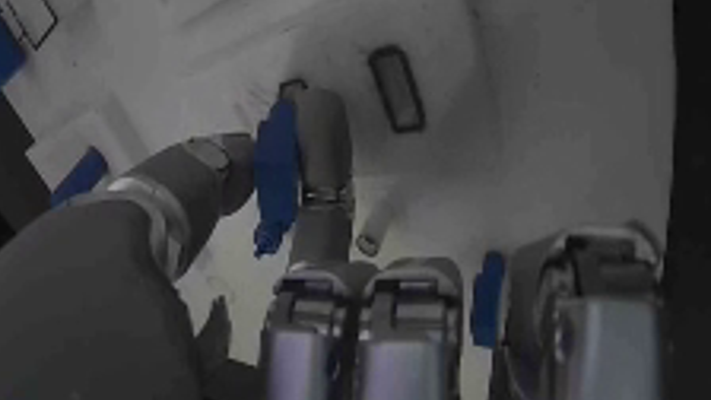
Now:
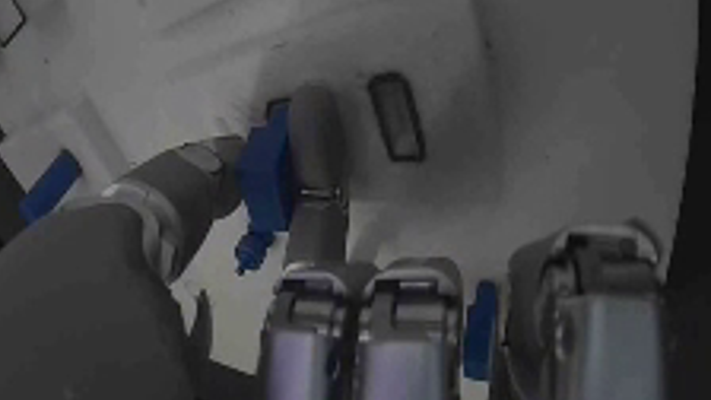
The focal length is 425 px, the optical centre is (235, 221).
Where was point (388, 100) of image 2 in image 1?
[388, 73]
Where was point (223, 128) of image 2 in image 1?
[238, 116]
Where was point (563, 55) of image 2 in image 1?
[546, 20]
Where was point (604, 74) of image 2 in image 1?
[586, 34]
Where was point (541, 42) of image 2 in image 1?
[524, 10]
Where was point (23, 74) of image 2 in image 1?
[53, 78]
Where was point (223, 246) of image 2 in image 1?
[244, 235]
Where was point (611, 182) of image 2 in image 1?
[602, 141]
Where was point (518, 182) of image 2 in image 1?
[516, 148]
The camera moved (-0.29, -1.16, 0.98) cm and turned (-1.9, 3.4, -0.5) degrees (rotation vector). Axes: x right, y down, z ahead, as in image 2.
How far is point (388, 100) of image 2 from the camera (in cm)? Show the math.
Same point in image 1: (388, 73)
Lens distortion: too large to triangulate
Depth by eye ≈ 10.5 cm
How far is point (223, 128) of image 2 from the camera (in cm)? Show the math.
Same point in image 1: (238, 116)
Lens distortion: too large to triangulate
Depth by eye ≈ 15.2 cm
